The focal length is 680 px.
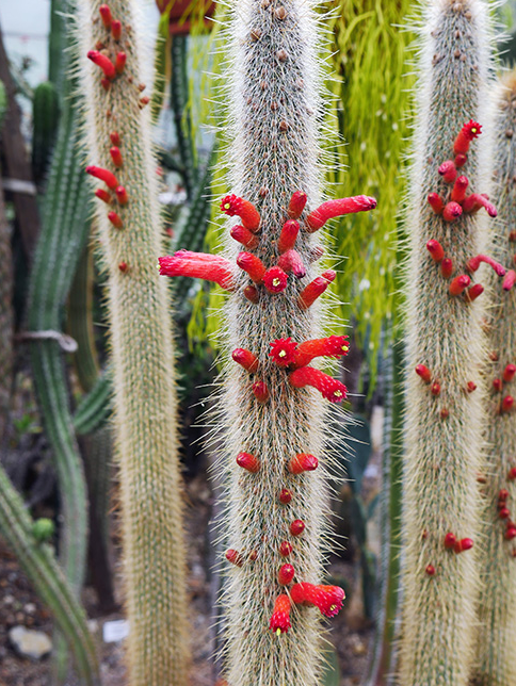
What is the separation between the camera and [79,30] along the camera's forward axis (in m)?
0.96

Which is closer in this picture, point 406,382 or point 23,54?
point 406,382

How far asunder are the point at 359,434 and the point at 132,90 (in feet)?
2.21

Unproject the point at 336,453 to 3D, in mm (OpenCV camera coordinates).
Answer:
(79, 111, 688)

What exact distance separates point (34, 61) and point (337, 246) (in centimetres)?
198

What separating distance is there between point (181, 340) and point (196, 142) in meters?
0.64

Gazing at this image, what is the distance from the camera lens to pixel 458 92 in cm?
77

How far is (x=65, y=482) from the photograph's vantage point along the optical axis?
1713 mm

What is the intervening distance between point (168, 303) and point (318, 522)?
0.46 meters

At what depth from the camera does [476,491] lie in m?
0.88

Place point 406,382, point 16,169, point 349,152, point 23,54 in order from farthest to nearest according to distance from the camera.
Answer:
1. point 23,54
2. point 16,169
3. point 349,152
4. point 406,382

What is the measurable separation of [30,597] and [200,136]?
5.14ft

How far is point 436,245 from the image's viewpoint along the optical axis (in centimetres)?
77

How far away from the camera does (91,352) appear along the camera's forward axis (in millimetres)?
1999

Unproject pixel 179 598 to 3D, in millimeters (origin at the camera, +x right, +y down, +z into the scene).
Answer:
(-126, 409, 1103)

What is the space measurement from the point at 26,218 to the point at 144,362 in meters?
1.25

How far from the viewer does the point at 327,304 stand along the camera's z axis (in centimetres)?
68

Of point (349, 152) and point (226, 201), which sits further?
point (349, 152)

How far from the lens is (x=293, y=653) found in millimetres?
659

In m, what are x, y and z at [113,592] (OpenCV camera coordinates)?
(-0.45, 0.78, 2.15)

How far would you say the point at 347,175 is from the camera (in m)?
0.98

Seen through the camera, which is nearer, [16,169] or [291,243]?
[291,243]

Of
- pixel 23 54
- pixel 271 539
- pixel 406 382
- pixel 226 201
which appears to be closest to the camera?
pixel 226 201
